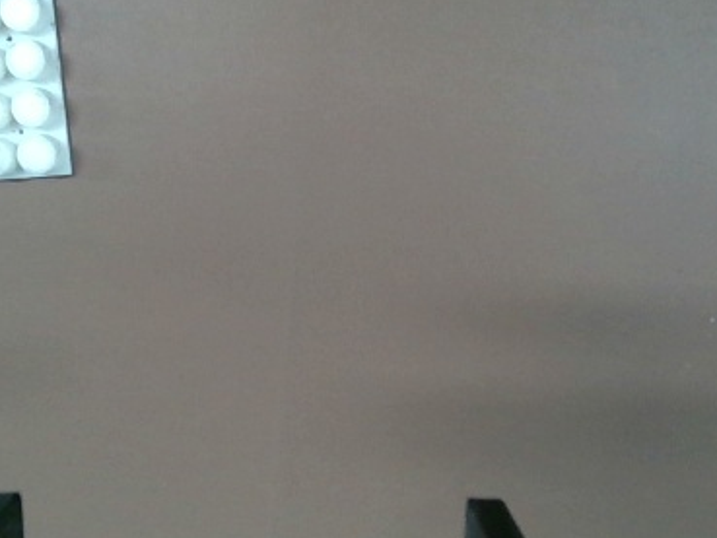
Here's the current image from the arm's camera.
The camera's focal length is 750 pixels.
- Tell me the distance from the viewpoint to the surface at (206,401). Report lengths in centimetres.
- 55.0 cm
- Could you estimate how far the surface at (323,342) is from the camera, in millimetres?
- 545 mm
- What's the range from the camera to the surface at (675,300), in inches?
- 21.7 in
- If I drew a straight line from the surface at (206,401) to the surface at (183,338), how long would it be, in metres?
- 0.050 m
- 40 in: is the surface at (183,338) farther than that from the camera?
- No
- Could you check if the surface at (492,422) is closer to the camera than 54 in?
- Yes
